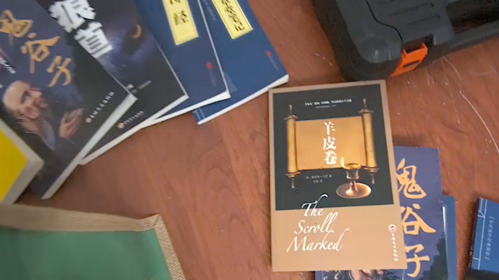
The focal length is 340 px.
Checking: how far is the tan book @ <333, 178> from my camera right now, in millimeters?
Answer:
roughly 402 mm
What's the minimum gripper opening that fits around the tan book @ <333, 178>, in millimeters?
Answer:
roughly 147 mm
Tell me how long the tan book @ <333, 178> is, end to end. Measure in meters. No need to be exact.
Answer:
roughly 0.21 m
